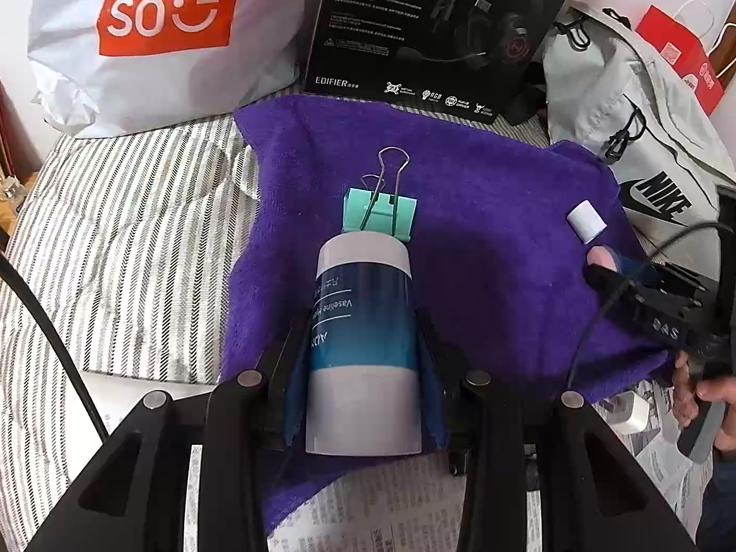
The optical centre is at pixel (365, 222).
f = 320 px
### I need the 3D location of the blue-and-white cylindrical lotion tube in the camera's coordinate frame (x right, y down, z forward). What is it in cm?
(0.0, 4.5, 8.0)

